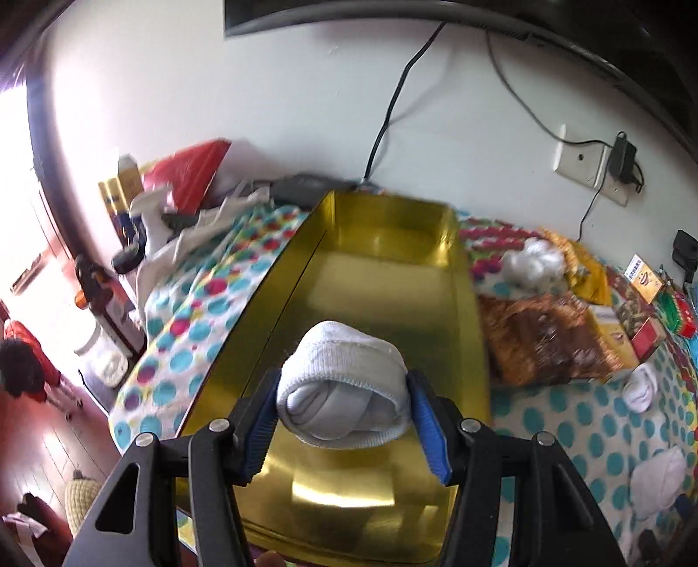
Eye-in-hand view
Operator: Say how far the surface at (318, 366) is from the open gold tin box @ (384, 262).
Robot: about 8.6 inches
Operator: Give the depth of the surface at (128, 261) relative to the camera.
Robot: about 13.5 inches
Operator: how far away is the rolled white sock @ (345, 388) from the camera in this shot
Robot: about 3.9 inches
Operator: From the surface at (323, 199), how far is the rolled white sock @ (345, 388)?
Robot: about 9.8 inches
